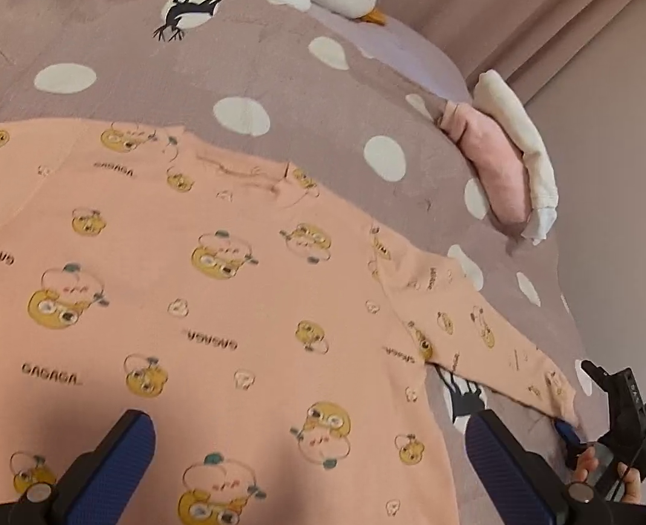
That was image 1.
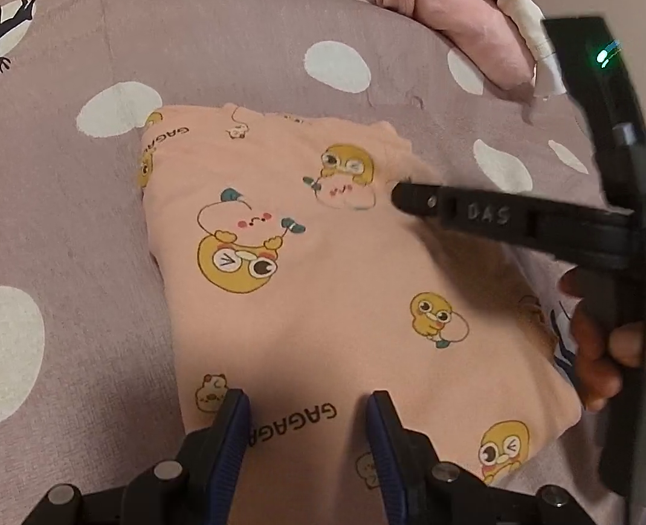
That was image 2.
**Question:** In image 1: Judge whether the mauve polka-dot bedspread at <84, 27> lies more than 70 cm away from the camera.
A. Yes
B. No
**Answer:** B. No

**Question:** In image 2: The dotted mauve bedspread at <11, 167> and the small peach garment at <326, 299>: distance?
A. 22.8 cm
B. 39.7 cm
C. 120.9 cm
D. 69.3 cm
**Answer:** A. 22.8 cm

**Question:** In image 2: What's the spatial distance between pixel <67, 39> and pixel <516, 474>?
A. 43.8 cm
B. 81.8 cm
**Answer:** A. 43.8 cm

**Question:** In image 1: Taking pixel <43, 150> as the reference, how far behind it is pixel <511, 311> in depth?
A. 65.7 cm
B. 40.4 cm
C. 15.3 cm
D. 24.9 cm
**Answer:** D. 24.9 cm

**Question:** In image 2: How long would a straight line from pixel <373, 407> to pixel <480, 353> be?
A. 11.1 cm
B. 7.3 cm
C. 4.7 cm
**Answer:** B. 7.3 cm

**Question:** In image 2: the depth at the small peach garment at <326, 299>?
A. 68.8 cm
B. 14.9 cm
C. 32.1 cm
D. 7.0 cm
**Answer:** B. 14.9 cm

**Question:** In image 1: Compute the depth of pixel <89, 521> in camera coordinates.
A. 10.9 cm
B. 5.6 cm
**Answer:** B. 5.6 cm

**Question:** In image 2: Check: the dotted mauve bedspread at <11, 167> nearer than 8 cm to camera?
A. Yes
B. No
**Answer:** B. No

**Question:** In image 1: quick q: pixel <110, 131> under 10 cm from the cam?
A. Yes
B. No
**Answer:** B. No

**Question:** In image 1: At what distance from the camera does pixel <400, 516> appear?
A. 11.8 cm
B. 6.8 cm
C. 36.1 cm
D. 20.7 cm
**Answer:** D. 20.7 cm

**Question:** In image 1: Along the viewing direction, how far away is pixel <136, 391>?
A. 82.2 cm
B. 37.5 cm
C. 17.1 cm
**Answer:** C. 17.1 cm

